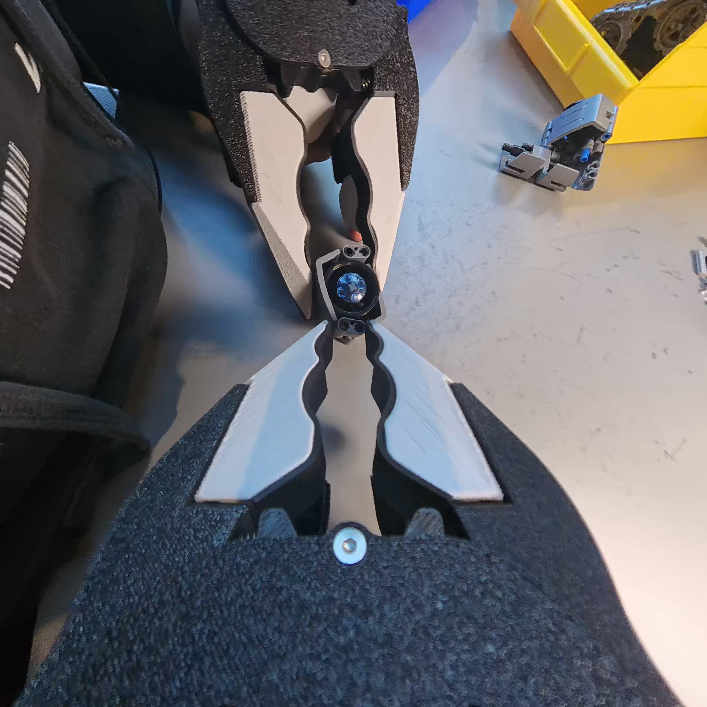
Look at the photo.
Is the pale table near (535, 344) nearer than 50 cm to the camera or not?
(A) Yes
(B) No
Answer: (A) Yes
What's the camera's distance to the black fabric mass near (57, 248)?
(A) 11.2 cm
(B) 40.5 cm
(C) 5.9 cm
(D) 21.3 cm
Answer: (A) 11.2 cm
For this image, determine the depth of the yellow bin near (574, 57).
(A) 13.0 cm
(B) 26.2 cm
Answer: (B) 26.2 cm
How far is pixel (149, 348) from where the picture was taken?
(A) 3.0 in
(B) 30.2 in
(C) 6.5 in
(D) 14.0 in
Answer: (C) 6.5 in
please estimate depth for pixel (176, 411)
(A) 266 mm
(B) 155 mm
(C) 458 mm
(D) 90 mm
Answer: (B) 155 mm
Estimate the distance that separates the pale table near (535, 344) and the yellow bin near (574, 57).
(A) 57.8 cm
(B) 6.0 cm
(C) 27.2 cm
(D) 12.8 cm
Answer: (C) 27.2 cm
